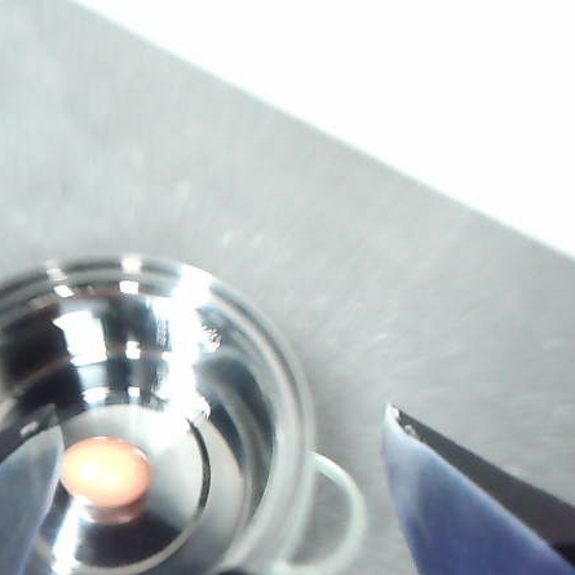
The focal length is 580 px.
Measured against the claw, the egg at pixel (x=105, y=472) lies left.
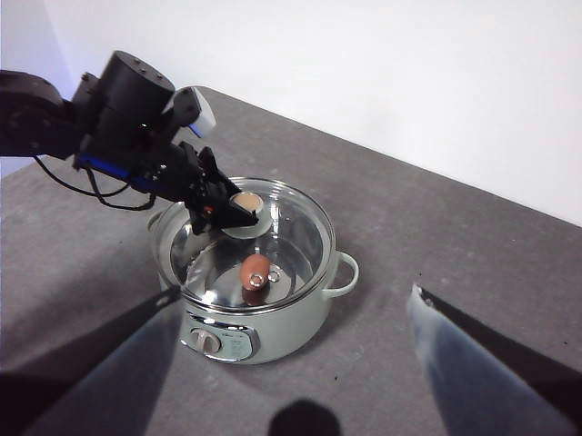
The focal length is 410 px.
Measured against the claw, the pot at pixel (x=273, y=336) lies left.
